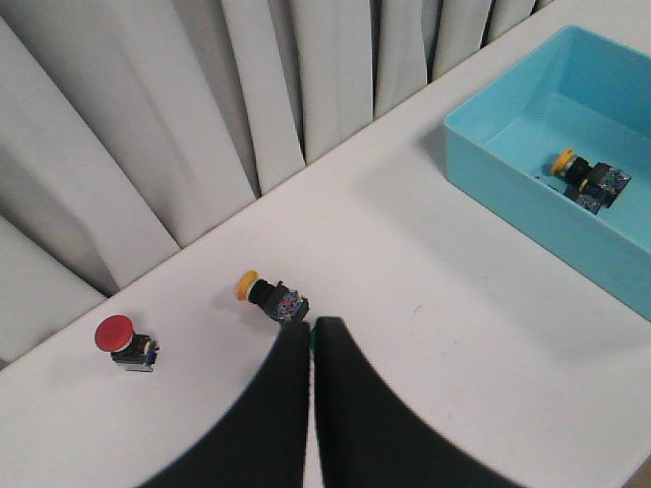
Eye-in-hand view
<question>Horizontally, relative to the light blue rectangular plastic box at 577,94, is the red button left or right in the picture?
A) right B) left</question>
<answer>B</answer>
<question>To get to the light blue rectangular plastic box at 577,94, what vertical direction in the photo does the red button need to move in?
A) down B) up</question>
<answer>B</answer>
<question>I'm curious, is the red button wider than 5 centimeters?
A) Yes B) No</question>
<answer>B</answer>
